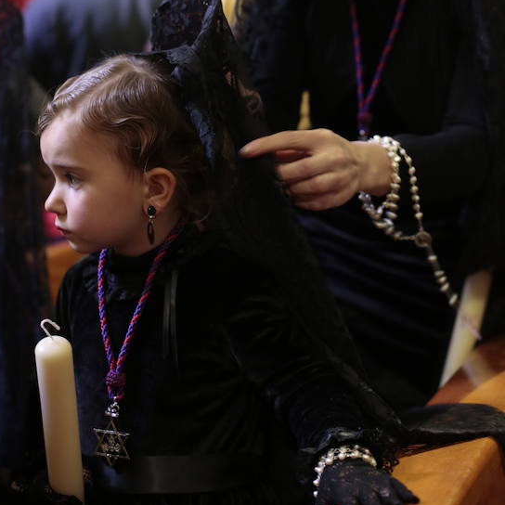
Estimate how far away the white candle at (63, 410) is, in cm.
146.9
